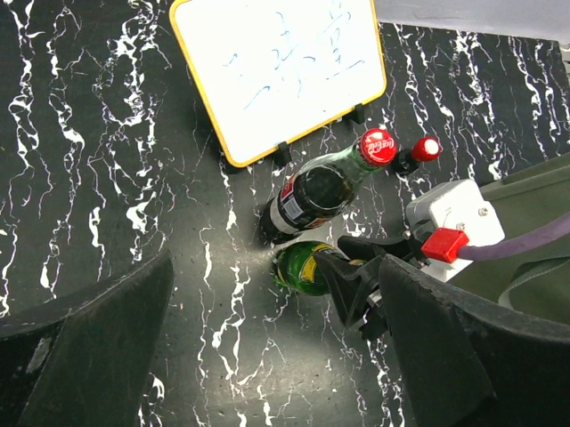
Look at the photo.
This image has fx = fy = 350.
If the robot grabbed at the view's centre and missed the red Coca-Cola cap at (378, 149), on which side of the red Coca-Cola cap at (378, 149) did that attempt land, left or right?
Left
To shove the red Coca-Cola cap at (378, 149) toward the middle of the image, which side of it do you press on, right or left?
Right
